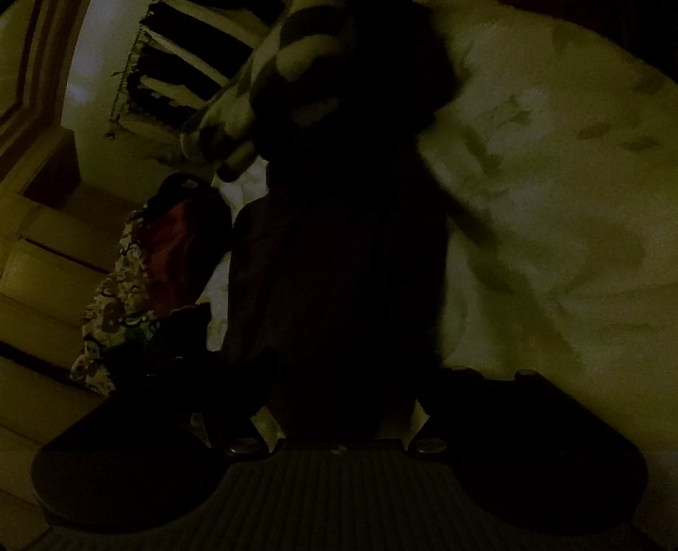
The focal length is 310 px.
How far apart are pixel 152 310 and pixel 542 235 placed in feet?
2.638

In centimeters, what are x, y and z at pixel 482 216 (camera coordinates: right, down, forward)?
(7.5, -3.2, 15.2)

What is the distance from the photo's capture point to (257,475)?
4.9cm

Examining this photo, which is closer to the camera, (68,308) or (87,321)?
(87,321)

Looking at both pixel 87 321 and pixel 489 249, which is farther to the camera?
pixel 87 321

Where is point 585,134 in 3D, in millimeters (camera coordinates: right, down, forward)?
(120, -69, 107)

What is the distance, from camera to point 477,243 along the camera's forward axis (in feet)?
0.485

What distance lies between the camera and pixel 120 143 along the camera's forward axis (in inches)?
76.55

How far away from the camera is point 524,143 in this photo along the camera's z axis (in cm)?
13.9

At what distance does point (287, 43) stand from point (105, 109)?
266.6 cm

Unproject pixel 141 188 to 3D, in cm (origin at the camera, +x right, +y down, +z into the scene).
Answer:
(-175.5, -78.8, 236.1)

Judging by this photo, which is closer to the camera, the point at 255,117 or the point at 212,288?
the point at 255,117

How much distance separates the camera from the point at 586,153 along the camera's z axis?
0.107m

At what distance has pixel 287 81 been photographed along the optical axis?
21.8cm

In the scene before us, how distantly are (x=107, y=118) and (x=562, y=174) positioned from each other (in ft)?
9.486

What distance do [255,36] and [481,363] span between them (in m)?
1.904

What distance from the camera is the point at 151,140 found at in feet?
6.123

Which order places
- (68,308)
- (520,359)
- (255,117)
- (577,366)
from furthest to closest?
(68,308), (255,117), (520,359), (577,366)

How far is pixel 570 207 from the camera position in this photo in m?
0.110

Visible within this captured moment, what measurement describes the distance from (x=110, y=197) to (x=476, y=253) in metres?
3.366

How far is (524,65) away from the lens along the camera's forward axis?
13.7 centimetres

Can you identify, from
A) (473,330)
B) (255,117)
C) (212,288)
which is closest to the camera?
(473,330)

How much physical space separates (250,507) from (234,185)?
788mm
